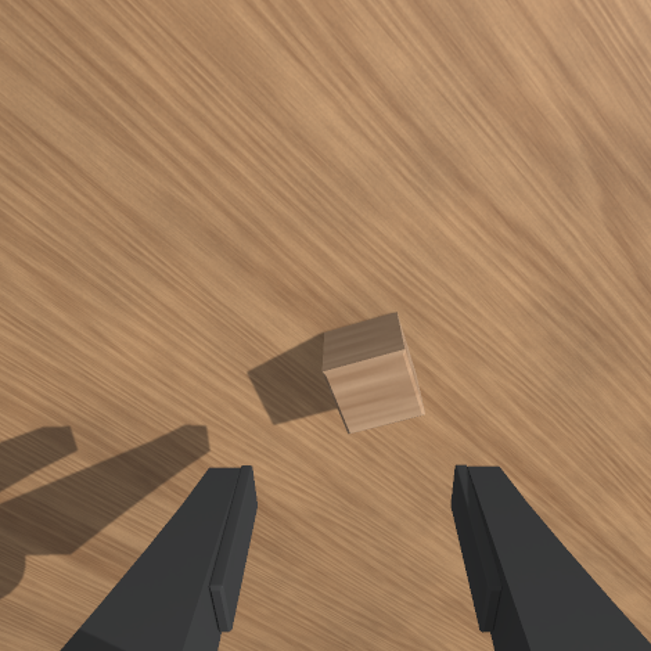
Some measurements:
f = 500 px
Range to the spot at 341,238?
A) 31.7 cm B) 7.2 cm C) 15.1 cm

C) 15.1 cm

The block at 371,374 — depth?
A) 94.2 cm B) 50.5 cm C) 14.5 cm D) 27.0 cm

C) 14.5 cm

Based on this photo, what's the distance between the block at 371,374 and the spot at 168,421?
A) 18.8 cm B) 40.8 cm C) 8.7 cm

C) 8.7 cm

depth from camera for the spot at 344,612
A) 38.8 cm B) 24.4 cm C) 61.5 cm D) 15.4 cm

B) 24.4 cm

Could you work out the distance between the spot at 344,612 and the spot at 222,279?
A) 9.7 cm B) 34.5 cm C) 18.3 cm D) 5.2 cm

C) 18.3 cm

